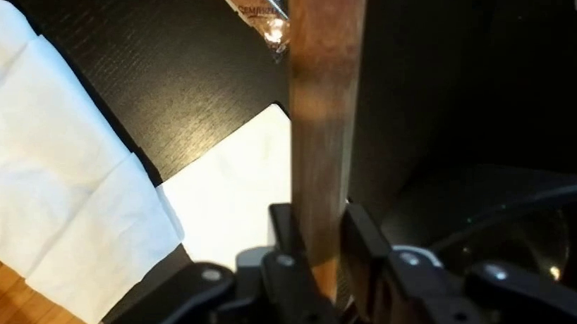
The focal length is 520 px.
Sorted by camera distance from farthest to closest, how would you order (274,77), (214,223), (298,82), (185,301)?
(214,223) > (274,77) > (298,82) > (185,301)

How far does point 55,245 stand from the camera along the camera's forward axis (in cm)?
50.1

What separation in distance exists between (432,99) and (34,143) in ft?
1.244

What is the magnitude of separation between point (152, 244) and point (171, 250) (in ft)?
0.075

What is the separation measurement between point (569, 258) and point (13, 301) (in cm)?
145.9

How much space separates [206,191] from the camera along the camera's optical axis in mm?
511

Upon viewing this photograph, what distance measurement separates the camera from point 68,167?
1.624ft

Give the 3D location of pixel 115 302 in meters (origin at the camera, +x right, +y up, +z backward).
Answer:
(-0.174, -0.142, -0.500)

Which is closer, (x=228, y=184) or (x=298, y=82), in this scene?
(x=298, y=82)

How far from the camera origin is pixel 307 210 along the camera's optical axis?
0.162 meters

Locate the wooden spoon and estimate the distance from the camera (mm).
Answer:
(326, 75), 139 mm

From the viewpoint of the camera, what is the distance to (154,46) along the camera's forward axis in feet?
1.580

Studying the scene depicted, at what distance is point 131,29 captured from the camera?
1.575 ft

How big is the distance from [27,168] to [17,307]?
1.165 m

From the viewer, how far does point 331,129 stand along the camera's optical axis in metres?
0.148

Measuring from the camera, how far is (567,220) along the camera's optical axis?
479mm

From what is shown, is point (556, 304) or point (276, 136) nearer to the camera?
point (556, 304)

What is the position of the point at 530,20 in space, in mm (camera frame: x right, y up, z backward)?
(196, 115, -454)
